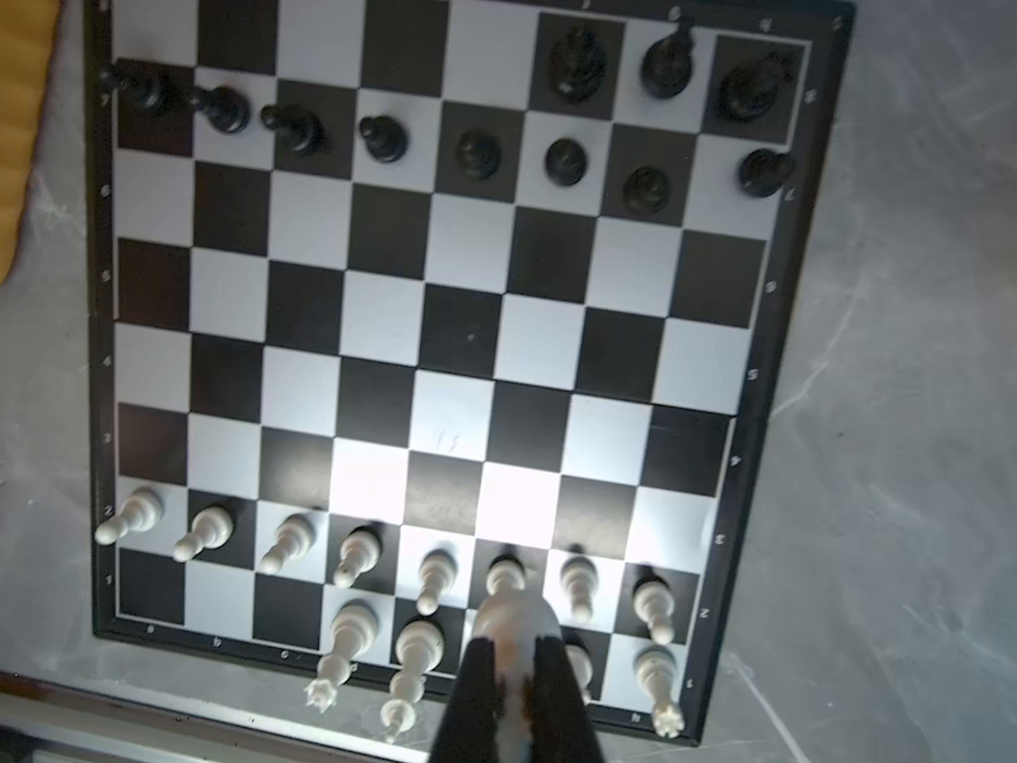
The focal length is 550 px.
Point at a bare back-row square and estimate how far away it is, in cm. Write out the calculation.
Position in the image: (222, 598)
Edges: (217, 634), (221, 566)
Span in the image = √((221 − 217)² + (634 − 566)²) = 68 px
Actual span ≈ 3.1 cm
Depth = focal length × actual span ÷ span in the image = 550 × 3.1 ÷ 68 = 25.1 cm
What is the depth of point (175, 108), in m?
0.210
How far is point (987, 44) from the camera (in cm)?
20.2
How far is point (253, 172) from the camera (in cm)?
21.2
